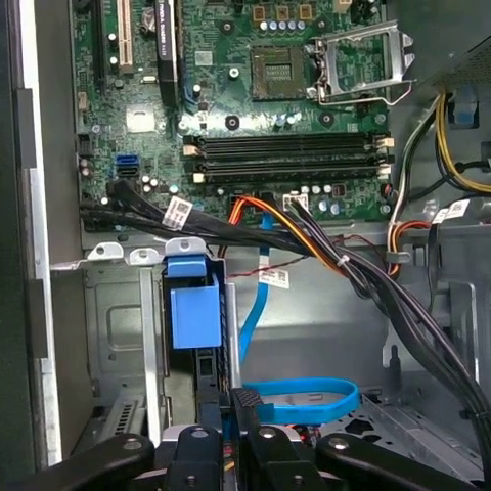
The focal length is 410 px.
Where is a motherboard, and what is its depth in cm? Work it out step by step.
Position in the image: (201, 109)
Opposite edges: (76, 110), (387, 110)
Size in pixels = 387 - 76 = 311 px
Actual size ~ 24.5 cm
Distance from the camera = focal length * actual size / size in pixels = 410 * 24.5 / 311 = 32.3 cm
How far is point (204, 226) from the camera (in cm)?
25.0
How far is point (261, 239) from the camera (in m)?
0.266
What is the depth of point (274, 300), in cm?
33.7
